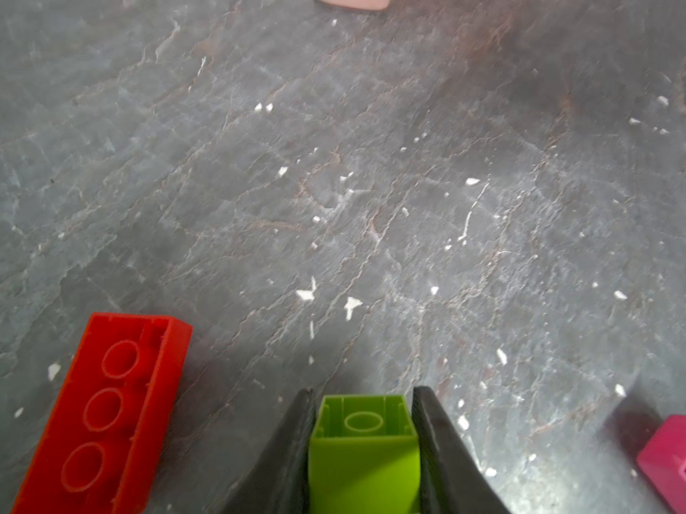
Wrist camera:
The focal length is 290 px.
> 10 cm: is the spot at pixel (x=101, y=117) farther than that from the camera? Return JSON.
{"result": true}
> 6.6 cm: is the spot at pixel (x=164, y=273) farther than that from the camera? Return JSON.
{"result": true}
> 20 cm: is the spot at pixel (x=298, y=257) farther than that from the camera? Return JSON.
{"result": false}
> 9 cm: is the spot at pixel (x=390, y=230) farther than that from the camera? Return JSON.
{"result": true}
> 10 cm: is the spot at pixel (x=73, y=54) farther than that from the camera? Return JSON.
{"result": true}
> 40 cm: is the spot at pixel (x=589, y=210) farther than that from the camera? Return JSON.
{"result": false}
